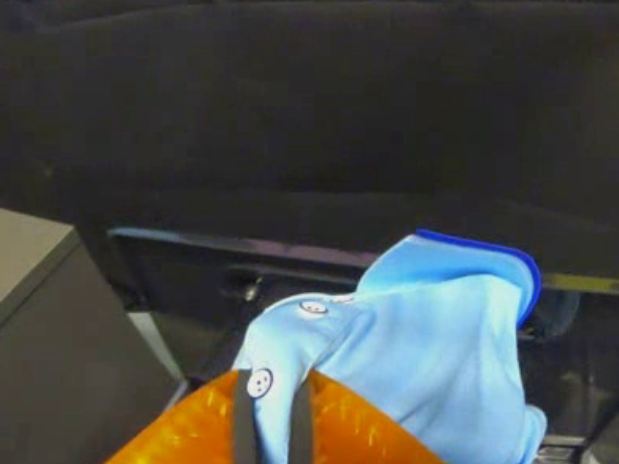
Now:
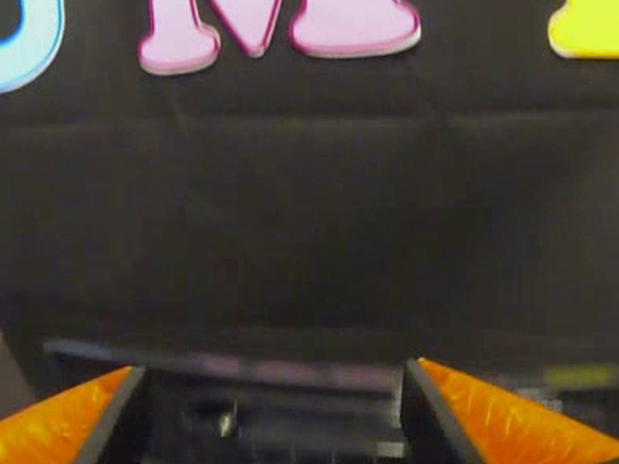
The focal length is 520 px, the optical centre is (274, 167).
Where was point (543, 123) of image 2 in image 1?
[565, 14]
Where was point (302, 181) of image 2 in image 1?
[338, 62]
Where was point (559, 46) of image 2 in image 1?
out of view
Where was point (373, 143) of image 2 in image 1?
[403, 28]
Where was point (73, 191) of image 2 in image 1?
[129, 78]
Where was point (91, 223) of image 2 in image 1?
[147, 105]
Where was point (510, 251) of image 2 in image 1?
[533, 132]
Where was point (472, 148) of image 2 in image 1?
[496, 34]
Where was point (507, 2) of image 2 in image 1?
out of view
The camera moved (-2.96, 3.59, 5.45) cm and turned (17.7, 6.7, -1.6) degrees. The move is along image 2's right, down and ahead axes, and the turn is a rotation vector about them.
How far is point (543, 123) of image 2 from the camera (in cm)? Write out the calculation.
Same point in image 1: (565, 14)
Lens distortion: too large to triangulate
Estimated depth ≈ 56.0 cm
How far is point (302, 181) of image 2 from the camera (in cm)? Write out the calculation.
Same point in image 1: (338, 62)
Lens distortion: too large to triangulate
Estimated depth ≈ 65.3 cm
